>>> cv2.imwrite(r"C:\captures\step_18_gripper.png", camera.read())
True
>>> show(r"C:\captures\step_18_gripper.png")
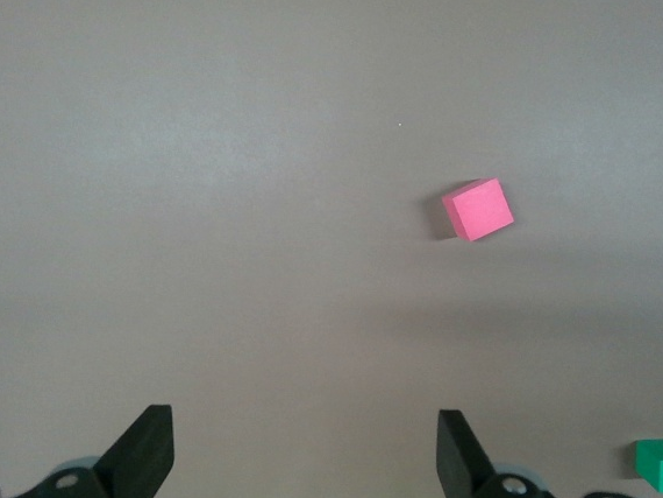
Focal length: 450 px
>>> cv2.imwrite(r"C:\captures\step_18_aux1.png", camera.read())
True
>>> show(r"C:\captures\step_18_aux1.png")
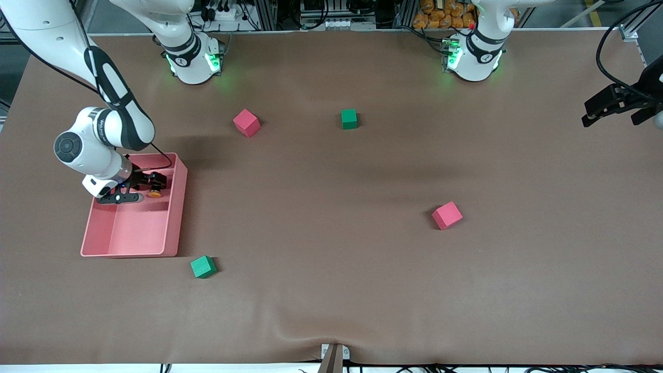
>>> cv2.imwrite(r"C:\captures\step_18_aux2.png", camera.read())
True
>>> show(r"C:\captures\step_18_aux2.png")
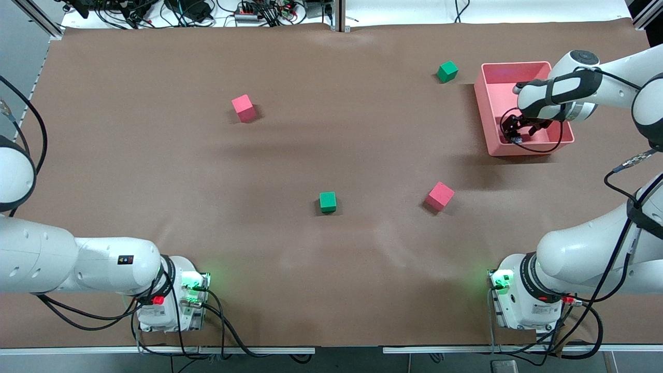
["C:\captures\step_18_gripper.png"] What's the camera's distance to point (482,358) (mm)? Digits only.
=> 638
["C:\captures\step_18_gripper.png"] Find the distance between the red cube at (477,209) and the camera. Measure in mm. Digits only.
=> 555
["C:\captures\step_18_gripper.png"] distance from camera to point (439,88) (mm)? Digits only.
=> 591
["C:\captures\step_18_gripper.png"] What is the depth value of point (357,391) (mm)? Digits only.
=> 648
